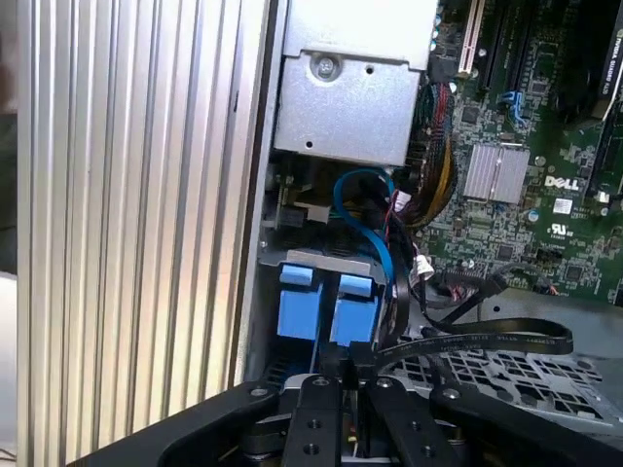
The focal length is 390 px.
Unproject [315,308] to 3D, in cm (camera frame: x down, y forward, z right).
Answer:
(3.8, 20.5, 0.2)

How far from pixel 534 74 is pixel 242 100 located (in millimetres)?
241

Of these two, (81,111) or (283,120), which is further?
(81,111)

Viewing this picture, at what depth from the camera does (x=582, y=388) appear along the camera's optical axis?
0.295 metres

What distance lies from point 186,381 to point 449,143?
0.345m

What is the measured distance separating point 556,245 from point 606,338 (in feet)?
0.334

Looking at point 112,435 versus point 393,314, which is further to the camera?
point 112,435

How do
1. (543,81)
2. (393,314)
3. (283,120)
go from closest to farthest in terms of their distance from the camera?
(283,120)
(393,314)
(543,81)

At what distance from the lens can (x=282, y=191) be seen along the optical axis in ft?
0.697

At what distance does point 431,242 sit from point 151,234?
0.265 m

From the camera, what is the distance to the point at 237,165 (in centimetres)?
36.0

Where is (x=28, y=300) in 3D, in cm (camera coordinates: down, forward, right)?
(6.7, 40.7, -30.4)

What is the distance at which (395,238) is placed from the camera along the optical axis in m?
0.259

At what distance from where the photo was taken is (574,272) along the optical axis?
0.315 m

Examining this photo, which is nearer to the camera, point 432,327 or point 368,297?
point 368,297

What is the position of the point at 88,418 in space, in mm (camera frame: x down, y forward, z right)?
(202, 423, -249)

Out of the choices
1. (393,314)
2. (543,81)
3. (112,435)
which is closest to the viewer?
(393,314)

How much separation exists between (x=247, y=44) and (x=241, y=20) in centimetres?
2.0

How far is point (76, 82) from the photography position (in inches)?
14.36

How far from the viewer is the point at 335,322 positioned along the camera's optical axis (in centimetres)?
20.3

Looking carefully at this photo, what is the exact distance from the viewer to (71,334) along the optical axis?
40.6 centimetres

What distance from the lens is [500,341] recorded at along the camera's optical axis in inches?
7.13

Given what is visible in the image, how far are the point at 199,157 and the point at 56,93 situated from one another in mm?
154
